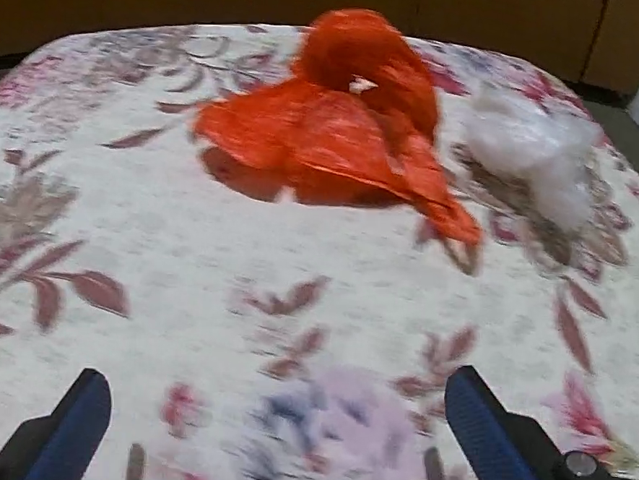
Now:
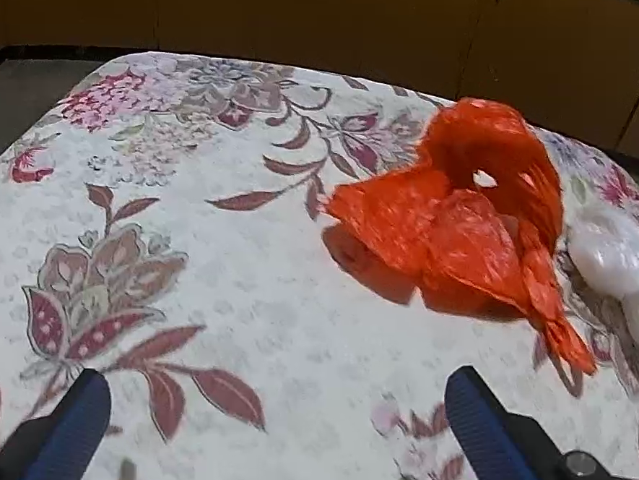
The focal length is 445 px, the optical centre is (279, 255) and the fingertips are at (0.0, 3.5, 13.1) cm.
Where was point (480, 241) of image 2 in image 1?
[343, 133]
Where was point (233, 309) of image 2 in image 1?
[110, 223]
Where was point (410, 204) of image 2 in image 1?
[273, 112]
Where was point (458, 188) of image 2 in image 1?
[325, 92]
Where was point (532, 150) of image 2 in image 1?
[393, 44]
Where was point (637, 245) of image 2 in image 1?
[531, 121]
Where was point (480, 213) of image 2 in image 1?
[345, 110]
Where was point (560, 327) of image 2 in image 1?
[447, 208]
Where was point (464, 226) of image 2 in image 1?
[328, 123]
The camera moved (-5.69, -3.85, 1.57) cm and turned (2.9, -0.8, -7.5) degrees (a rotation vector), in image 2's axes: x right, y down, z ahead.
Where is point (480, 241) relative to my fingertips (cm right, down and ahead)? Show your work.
In image 1: (343, 133)
Lens distortion: too large to triangulate
Depth by eye: about 20.3 cm
Right of the camera: about 9.9 cm
Down from the camera: about -0.7 cm
From the fingertips = (right, down, depth) - fingertips = (9.9, -0.7, 20.3) - (0.0, 3.5, 13.1) = (9.9, -4.2, 7.2) cm
If I closed now, would that point be between the fingertips? no
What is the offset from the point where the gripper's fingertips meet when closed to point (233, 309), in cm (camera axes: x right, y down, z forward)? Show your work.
In image 1: (110, 223)
Lens distortion: too large to triangulate
Depth by eye: about 19.0 cm
Right of the camera = (x - centre x) * depth / focal length = (233 - 279) * 19.0 / 445 = -2.0 cm
Down from the camera = (y - centre y) * depth / focal length = (309 - 255) * 19.0 / 445 = 2.3 cm
From the fingertips = (right, down, depth) - fingertips = (-2.0, 2.3, 19.0) - (0.0, 3.5, 13.1) = (-2.0, -1.2, 5.9) cm
If I closed now, would that point be between the fingertips? no
